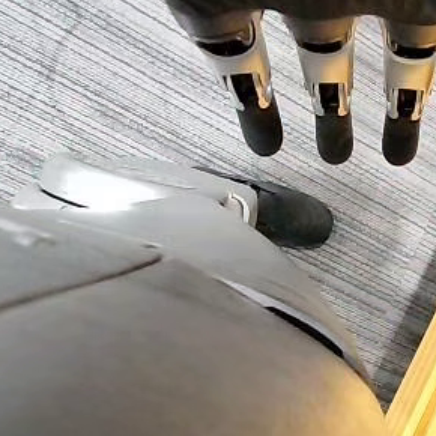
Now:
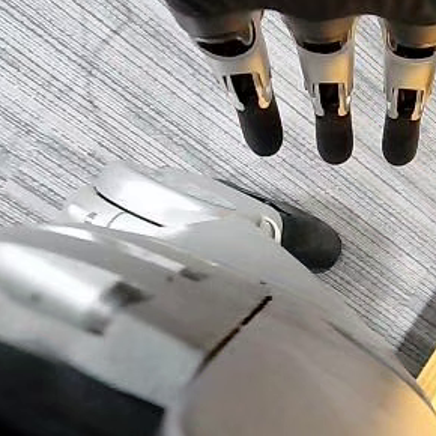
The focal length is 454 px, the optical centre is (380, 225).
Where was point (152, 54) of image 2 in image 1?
[107, 48]
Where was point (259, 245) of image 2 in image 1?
[216, 222]
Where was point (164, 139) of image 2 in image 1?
[135, 134]
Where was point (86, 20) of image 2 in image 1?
[34, 23]
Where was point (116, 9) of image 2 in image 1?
[63, 6]
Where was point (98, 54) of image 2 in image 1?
[53, 57]
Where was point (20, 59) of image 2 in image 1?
out of view
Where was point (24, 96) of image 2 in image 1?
out of view
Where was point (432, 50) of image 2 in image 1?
on the gripper
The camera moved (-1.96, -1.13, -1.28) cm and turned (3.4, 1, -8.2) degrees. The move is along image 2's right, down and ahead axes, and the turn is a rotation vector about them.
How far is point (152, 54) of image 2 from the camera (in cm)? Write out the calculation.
In image 1: (107, 48)
Lens distortion: small
With the camera's turn undone = (107, 48) rotated by (-3.4, -1, 8.2) degrees = (129, 40)
Disparity in x = 129 - 152 = -23 px
Pixels from centre = 129 - 380 = -251 px
Depth = (focal length * move right - pixels from centre * move ahead) / disparity = (454 * (-1.96) - (-251) * (-1.28)) / (-23) = (-889.84 - 321.28) / (-23) = -1211.12 / (-23) = 52.7 cm
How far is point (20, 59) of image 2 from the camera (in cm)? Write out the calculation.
In image 1: out of view, so can't triangulate
Depth ~ 49.2 cm
